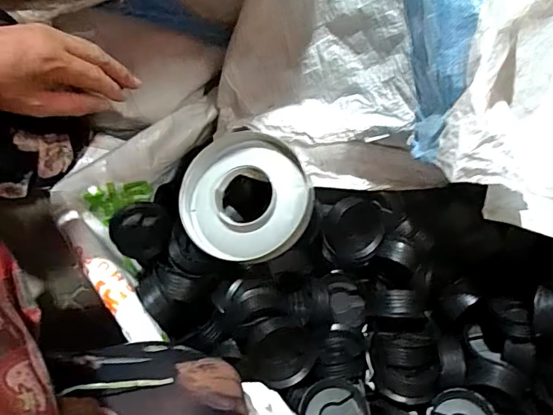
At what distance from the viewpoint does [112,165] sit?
636mm

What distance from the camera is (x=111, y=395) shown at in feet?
1.340

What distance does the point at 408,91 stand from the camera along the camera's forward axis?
1.639 feet

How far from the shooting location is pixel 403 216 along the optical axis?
1.966 feet

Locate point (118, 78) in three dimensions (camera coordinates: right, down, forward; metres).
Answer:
(-0.145, -0.121, 0.452)

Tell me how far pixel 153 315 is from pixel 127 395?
0.159 m

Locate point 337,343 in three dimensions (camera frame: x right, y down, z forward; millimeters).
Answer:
(78, 172, 590)

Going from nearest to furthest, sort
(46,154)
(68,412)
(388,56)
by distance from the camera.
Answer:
(68,412) < (388,56) < (46,154)

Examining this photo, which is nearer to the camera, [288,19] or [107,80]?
[107,80]

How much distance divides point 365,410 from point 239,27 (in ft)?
1.513

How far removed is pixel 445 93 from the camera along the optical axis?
422 millimetres

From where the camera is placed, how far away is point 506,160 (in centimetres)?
39.9

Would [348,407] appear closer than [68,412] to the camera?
No

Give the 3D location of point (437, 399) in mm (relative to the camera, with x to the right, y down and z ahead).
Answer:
(182, 217, 517)

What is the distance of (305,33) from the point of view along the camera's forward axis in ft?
1.735

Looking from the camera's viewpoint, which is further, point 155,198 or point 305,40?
point 155,198

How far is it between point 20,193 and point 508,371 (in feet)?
2.014

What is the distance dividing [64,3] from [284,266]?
397mm

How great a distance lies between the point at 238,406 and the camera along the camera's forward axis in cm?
41.9

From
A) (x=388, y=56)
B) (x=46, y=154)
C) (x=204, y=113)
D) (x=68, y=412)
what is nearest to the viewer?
(x=68, y=412)

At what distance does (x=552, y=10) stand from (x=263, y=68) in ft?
1.091

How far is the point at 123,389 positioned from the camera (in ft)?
1.341

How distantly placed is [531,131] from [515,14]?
156mm
